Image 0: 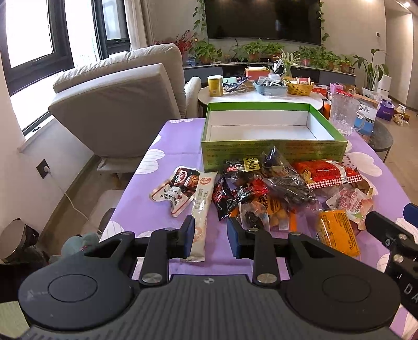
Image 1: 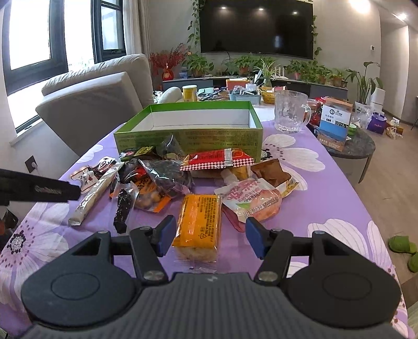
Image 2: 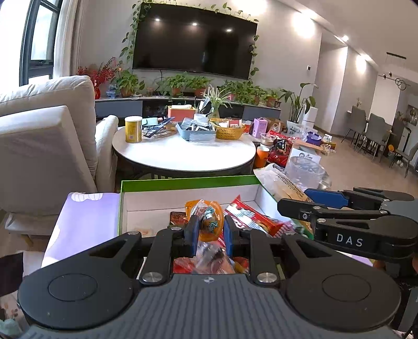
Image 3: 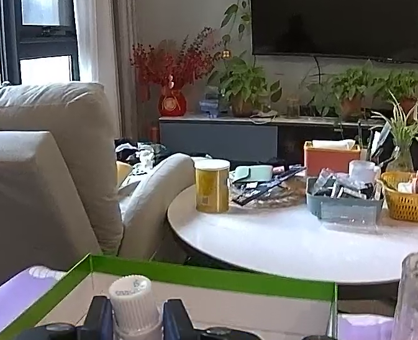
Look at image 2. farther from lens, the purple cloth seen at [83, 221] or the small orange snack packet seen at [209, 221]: the purple cloth
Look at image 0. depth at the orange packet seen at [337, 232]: 7.7 inches
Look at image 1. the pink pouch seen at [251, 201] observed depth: 9.0 inches
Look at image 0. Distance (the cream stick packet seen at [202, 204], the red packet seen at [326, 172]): 7.6 inches
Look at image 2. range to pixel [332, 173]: 82.2 inches
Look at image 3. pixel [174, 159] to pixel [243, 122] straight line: 52.7 inches
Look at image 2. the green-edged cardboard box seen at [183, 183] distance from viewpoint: 13.7 inches
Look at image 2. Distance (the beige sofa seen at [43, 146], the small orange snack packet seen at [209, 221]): 18.2 inches
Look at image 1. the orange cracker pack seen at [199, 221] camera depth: 7.5 inches
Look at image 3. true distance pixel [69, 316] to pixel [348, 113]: 89.2 inches
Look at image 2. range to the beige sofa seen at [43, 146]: 13.7 inches
